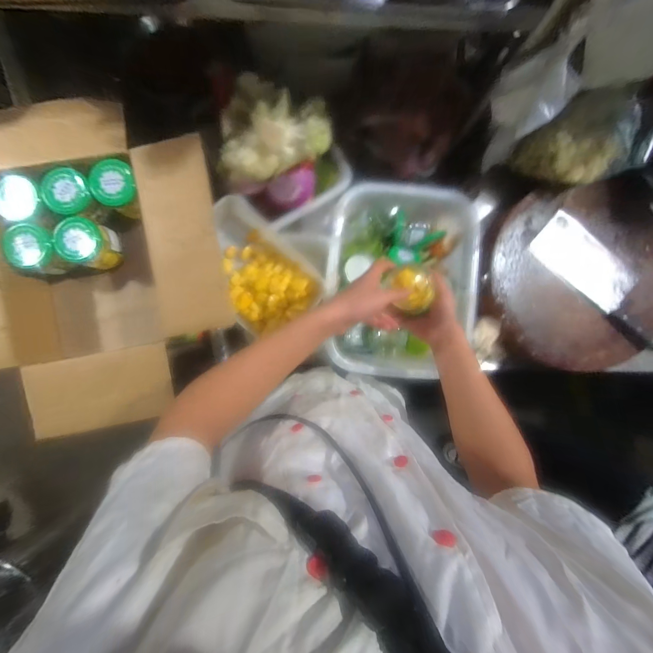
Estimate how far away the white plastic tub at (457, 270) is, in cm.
66.9
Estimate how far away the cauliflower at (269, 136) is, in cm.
54.6
